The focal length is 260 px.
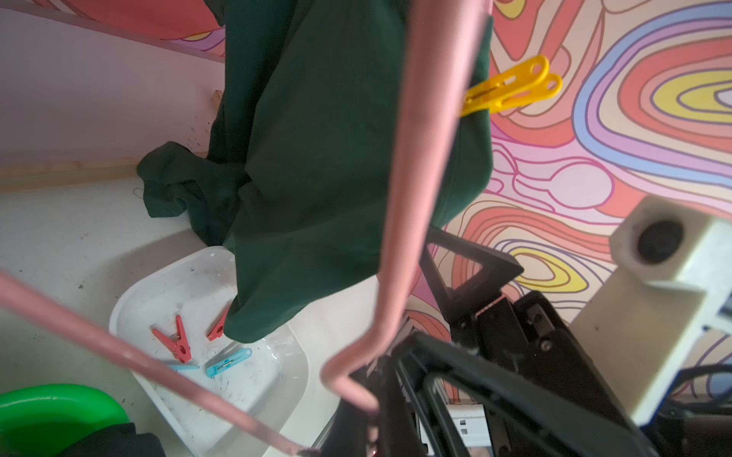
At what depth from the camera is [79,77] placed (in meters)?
0.360

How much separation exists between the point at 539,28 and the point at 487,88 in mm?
465

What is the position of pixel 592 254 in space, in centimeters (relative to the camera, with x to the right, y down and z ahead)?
(43.7, 5.4, 49.5)

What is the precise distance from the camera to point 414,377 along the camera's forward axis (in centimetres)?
9.7

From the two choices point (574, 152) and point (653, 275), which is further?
point (574, 152)

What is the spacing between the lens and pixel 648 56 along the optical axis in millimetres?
397

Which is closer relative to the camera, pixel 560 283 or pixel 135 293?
pixel 135 293

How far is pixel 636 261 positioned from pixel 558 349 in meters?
0.053

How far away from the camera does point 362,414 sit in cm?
6.7

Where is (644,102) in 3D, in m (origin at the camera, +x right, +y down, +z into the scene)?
(0.446, -0.185, 0.411)

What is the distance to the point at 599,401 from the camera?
103 millimetres

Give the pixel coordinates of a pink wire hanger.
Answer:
(416,178)

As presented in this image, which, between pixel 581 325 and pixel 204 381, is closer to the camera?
pixel 581 325

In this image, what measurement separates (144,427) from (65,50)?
1.583 feet

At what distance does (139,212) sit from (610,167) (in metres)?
0.757

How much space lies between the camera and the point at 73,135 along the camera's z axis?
0.332 metres

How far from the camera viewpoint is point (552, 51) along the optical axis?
0.454 metres

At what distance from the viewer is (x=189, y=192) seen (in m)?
0.362
